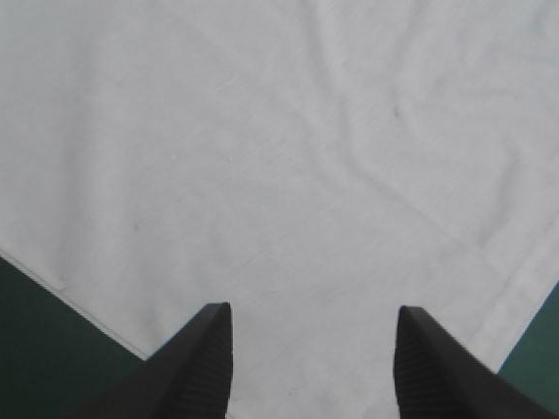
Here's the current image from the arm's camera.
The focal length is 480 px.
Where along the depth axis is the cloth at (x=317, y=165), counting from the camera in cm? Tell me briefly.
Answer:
About 28.4 cm from the camera.
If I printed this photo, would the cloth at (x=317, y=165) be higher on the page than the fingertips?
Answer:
Yes.
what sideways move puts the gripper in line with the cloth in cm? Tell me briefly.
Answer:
Approximately 0.3 cm right.
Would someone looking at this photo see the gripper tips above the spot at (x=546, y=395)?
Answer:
Yes.
